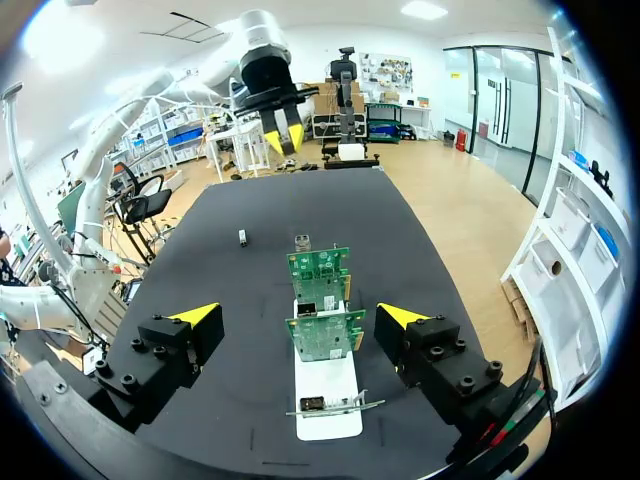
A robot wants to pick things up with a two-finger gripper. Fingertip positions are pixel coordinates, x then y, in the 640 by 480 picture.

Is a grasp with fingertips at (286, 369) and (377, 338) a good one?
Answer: No

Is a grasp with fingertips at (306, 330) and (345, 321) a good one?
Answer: No

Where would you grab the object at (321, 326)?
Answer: [[281, 334], [368, 315]]

